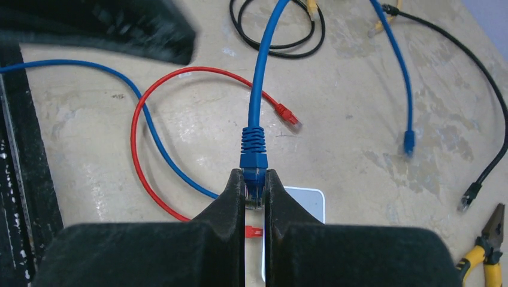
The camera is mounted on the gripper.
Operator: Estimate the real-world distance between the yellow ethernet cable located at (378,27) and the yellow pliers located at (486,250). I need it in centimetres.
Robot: 35.2 centimetres
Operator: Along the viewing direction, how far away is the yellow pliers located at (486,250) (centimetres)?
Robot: 32.2 centimetres
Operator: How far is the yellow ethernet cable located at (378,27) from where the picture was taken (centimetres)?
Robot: 42.3 centimetres
